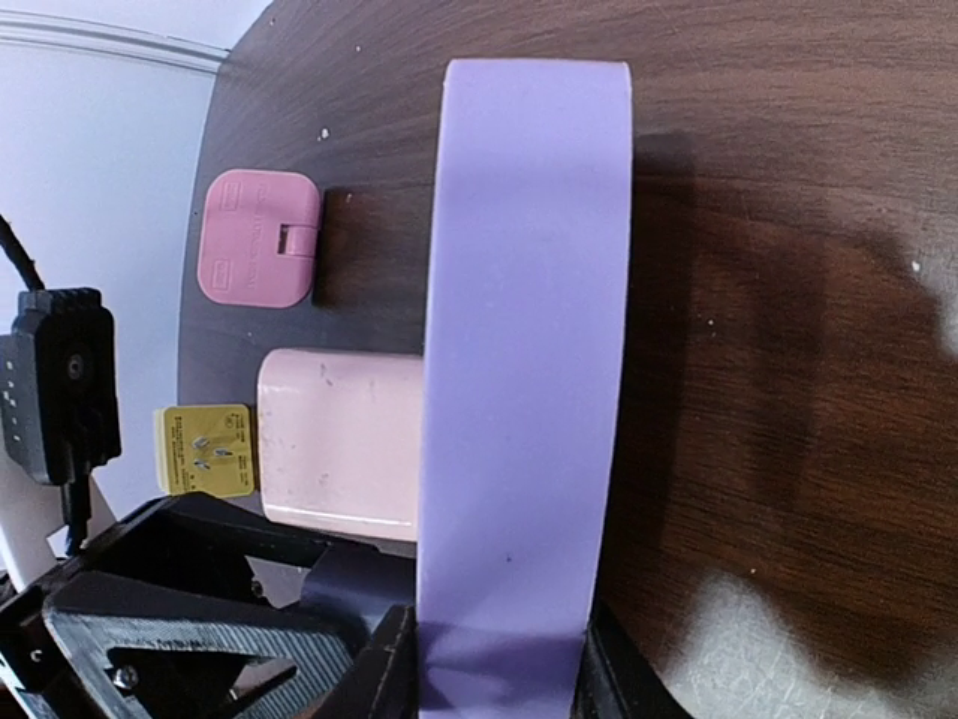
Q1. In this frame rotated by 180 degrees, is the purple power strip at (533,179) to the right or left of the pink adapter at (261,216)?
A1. left

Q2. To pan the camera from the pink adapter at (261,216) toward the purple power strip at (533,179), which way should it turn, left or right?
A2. right

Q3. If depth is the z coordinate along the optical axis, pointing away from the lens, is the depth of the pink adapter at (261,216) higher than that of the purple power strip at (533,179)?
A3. yes

